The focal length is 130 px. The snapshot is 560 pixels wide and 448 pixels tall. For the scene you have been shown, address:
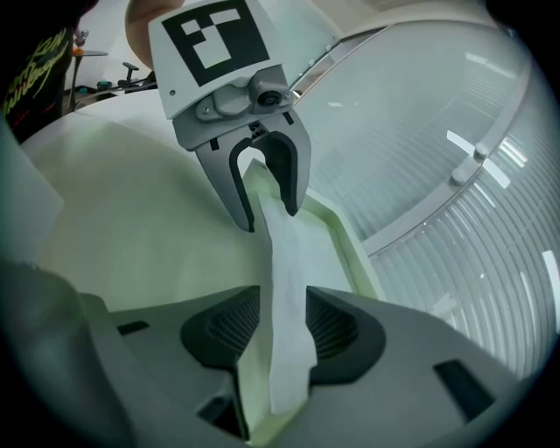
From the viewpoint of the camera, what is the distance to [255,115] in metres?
0.089

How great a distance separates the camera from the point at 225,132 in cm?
8.6

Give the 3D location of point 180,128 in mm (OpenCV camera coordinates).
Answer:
(-76, -72, 72)

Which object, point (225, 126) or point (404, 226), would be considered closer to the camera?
point (225, 126)

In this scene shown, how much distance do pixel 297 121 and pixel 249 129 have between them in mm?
48

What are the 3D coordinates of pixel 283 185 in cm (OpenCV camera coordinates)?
(0.3, -4.2, 14.2)

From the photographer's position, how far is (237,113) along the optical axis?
0.079 metres

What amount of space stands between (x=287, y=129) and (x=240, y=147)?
0.150ft

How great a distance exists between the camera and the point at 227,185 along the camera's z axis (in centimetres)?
10.4

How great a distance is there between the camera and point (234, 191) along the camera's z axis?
10.8 centimetres

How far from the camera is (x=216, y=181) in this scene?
0.325ft

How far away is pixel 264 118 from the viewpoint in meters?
0.095

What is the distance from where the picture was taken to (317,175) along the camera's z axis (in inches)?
18.14

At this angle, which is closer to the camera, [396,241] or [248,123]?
[248,123]

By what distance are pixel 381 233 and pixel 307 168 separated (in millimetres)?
225

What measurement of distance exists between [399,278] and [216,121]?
0.355 metres

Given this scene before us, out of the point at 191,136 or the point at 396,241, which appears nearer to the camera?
the point at 191,136
